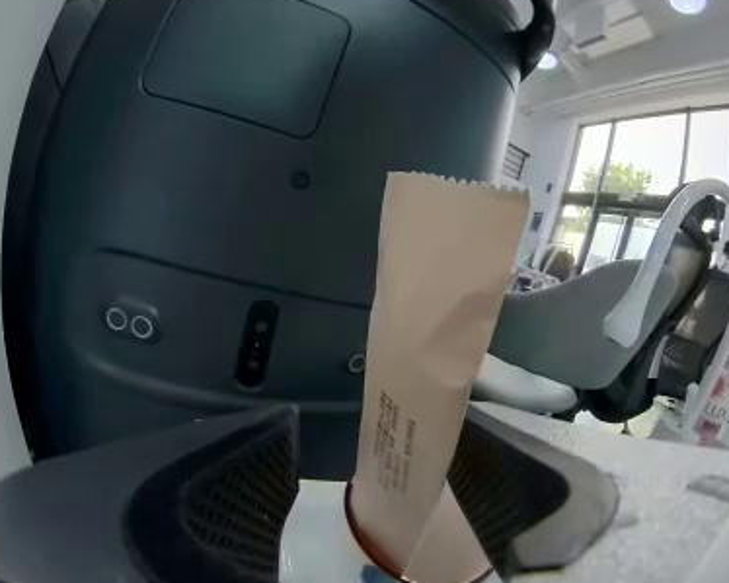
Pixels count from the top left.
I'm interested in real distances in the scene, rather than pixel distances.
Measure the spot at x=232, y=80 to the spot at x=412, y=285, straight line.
It comes to 23.5 cm.
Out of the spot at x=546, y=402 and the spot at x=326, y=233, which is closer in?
Should be the spot at x=326, y=233.
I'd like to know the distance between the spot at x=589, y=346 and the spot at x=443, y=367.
~58.3 cm
